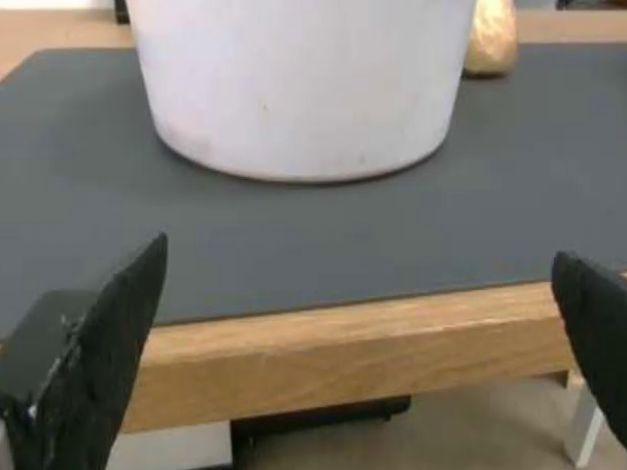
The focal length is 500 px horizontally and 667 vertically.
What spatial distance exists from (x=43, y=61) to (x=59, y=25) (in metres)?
0.194

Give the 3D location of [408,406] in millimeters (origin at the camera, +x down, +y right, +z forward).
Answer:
(331, 243, 1277)

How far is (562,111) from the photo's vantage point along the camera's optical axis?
41.6 centimetres

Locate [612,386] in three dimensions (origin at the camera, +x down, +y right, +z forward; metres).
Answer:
(0.024, 0.062, 0.103)

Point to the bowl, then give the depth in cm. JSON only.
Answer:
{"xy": [299, 38], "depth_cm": 24.0}

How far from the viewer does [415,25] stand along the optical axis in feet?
0.846

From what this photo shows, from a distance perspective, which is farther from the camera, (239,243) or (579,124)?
(579,124)

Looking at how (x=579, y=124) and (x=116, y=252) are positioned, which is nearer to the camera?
(x=116, y=252)

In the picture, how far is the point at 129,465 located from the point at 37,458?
1.071m

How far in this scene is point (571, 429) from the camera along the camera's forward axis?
1202 mm

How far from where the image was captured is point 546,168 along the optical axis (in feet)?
1.051

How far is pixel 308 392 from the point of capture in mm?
193

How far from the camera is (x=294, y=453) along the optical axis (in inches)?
46.43

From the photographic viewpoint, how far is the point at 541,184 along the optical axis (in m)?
0.300

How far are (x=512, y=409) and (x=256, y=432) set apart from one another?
0.669 metres

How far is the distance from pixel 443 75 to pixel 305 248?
12.0 cm

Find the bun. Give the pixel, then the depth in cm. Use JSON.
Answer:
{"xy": [491, 26], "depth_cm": 45.4}

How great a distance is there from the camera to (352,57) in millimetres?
250

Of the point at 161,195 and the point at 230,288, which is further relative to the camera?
the point at 161,195
